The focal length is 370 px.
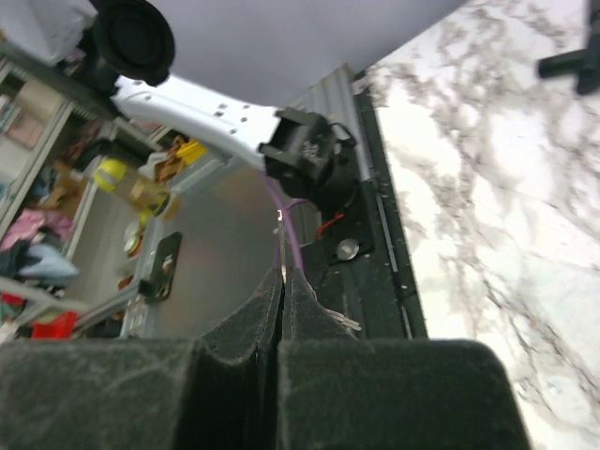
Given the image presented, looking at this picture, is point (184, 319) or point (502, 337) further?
point (184, 319)

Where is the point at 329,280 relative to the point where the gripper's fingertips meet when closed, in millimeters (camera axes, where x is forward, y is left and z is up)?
(317, -40, -48)

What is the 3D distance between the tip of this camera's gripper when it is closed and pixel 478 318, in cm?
26.2

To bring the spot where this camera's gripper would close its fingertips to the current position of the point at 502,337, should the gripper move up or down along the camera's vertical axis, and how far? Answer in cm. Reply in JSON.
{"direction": "down", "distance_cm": 7.7}

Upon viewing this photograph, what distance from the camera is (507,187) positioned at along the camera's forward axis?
377 millimetres

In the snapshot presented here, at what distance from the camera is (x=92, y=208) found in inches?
96.69

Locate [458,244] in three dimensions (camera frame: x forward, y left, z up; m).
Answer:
(0.383, -0.163, -0.018)

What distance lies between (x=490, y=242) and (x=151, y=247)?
701 mm

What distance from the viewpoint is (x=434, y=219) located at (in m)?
0.414

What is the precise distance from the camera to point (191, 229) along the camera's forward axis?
2.477ft

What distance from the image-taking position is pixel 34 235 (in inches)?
68.31

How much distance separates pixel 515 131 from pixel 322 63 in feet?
1.257

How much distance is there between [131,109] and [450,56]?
431mm

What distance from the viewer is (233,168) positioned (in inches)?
29.74

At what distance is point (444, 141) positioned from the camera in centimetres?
45.4

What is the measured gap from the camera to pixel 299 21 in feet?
1.977

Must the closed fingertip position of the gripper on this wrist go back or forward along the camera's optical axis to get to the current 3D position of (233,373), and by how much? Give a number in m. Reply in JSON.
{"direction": "back", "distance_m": 0.105}

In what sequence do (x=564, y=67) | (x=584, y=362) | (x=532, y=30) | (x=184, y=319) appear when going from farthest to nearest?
1. (x=184, y=319)
2. (x=532, y=30)
3. (x=564, y=67)
4. (x=584, y=362)

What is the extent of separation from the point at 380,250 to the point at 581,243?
19.7cm

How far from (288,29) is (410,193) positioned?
36.7 centimetres

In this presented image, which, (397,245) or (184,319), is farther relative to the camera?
(184,319)

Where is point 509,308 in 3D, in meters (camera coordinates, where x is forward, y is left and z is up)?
(0.326, -0.185, -0.073)

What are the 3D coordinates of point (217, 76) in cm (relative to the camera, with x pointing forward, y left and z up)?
(67.3, 15.7, 27.7)

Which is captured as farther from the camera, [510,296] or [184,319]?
[184,319]

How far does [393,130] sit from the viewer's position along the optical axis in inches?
20.42

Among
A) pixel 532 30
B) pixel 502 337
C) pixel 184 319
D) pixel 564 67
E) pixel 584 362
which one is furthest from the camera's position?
pixel 184 319

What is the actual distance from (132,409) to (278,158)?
379 millimetres
